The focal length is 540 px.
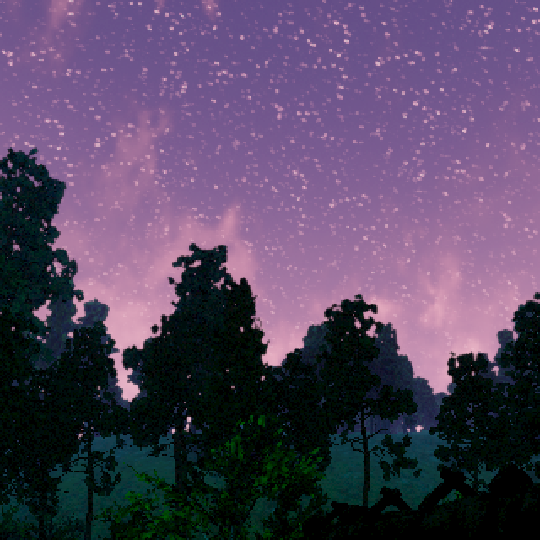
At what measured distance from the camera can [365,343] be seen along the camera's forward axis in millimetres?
55740

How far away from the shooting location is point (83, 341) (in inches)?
2477

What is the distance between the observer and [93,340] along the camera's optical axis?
63118 mm

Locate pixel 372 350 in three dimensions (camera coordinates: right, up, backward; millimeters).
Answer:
(10811, -8817, -56688)

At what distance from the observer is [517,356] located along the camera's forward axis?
5500cm

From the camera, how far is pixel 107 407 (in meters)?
61.6

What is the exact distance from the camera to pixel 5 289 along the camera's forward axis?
69.5m

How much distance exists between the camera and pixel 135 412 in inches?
2204

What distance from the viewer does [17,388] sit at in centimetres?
5256

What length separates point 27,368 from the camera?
5425cm
